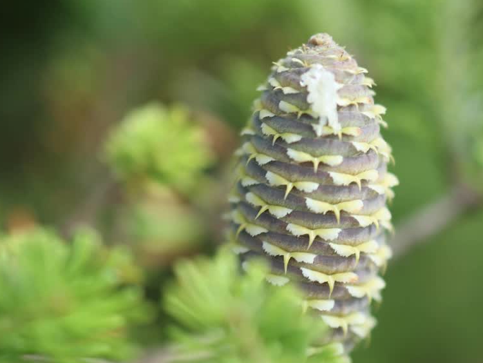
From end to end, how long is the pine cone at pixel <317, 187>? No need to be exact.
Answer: 58mm
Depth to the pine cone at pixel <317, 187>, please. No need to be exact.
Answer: 197mm
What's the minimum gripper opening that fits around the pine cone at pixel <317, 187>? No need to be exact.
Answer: 31mm
